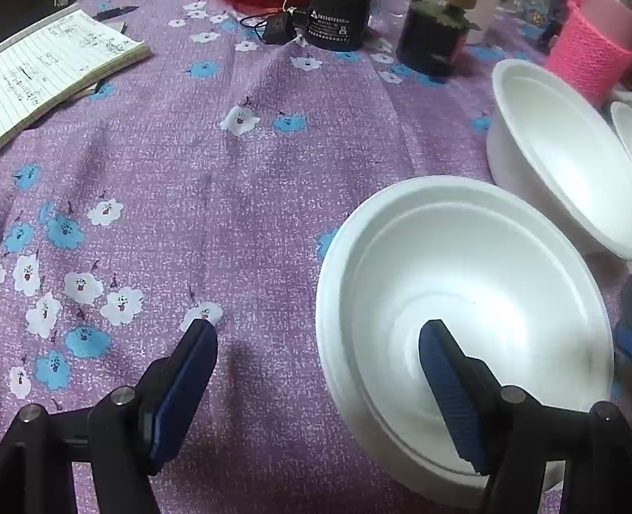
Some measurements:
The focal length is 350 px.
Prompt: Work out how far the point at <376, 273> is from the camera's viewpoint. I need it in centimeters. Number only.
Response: 13

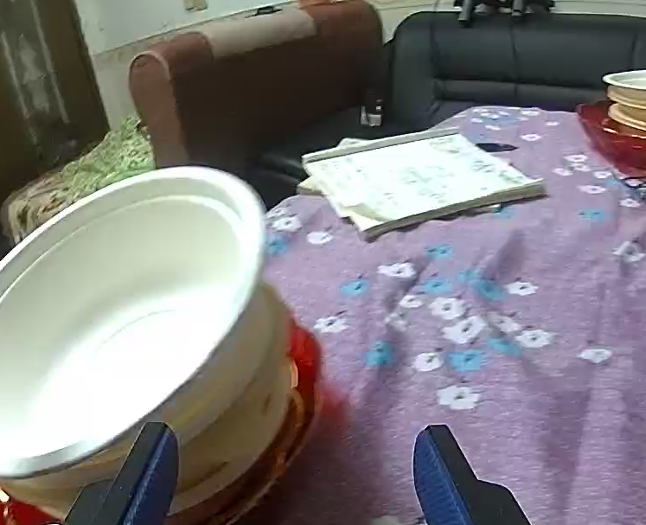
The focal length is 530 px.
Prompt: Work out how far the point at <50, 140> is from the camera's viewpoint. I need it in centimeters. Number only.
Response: 278

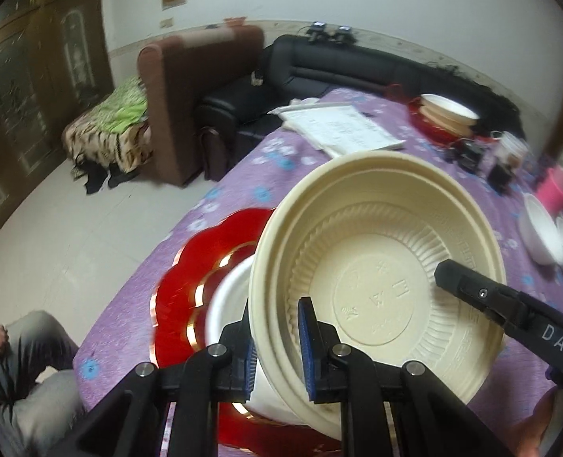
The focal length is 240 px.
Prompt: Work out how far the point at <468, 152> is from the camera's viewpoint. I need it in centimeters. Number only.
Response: 36

